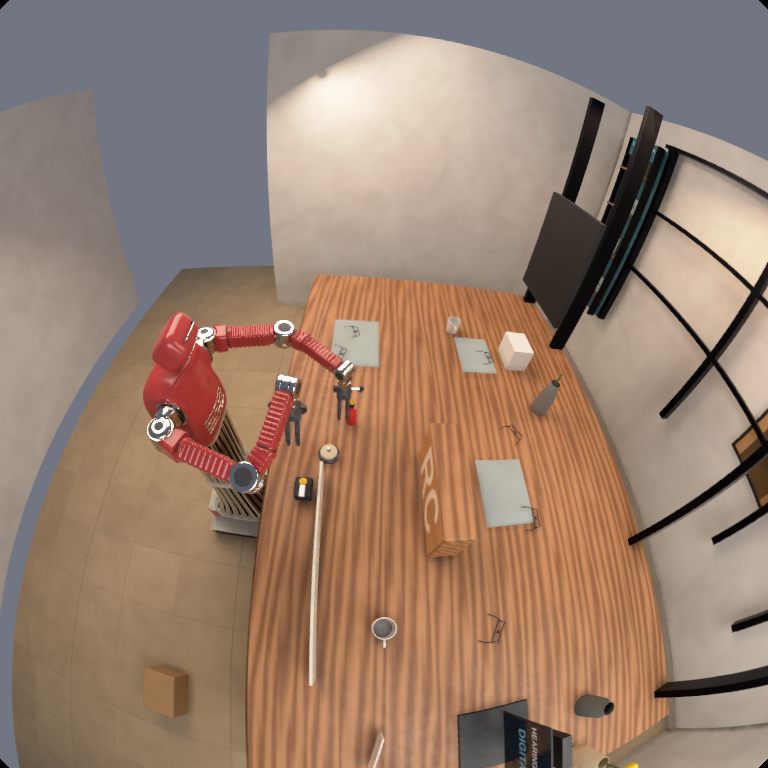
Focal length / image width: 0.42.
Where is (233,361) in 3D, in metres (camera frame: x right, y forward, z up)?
(-1.514, 3.011, 0.226)

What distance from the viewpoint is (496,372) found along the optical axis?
2.024 meters

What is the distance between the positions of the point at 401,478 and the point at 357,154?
2758mm

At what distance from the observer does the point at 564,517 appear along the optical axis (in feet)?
4.523

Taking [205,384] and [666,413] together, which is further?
[666,413]

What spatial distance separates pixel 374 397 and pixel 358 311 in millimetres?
812

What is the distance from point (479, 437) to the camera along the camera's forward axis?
167.7cm

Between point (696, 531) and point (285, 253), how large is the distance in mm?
4633

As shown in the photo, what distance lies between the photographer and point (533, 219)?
290.9 cm

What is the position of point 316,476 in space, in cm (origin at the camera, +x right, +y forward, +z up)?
(-31.3, 143.6, -42.9)

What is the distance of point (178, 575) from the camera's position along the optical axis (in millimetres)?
1635

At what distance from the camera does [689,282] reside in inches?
66.39

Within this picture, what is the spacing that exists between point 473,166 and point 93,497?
453.7 cm

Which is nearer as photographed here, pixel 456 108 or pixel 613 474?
pixel 613 474

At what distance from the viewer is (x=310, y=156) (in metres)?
2.440

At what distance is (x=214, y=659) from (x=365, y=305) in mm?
2719

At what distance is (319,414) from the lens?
1675 mm

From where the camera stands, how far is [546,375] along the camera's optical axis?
207.7 cm

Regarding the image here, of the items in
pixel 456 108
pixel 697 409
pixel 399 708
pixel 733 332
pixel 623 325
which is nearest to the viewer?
pixel 399 708

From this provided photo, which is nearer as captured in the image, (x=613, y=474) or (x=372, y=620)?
(x=372, y=620)

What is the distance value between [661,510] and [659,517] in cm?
6.6

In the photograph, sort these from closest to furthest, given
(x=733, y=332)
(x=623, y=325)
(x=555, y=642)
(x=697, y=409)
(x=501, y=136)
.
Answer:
(x=555, y=642) < (x=733, y=332) < (x=697, y=409) < (x=501, y=136) < (x=623, y=325)

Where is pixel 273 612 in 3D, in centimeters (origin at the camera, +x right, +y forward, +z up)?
(-43.4, 99.8, -89.7)
